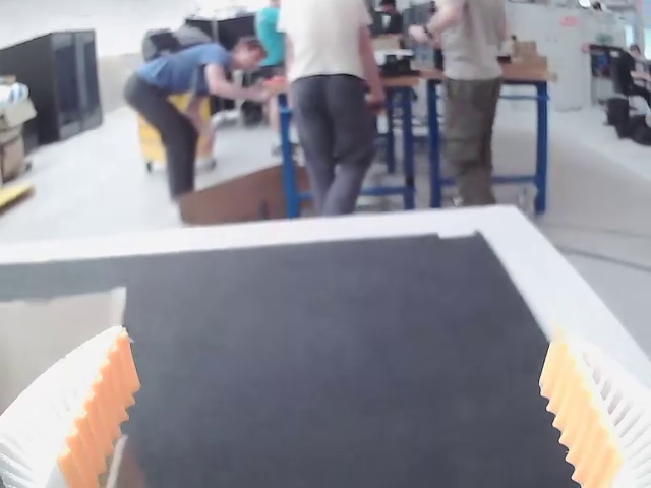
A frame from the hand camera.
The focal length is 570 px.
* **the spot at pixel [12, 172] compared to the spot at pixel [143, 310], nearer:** The spot at pixel [143, 310]
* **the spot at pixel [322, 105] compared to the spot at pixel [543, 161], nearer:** The spot at pixel [322, 105]
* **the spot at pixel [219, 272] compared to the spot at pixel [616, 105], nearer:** The spot at pixel [219, 272]
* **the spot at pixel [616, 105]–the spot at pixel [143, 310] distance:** 20 ft
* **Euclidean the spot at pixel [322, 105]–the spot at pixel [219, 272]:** 5 ft
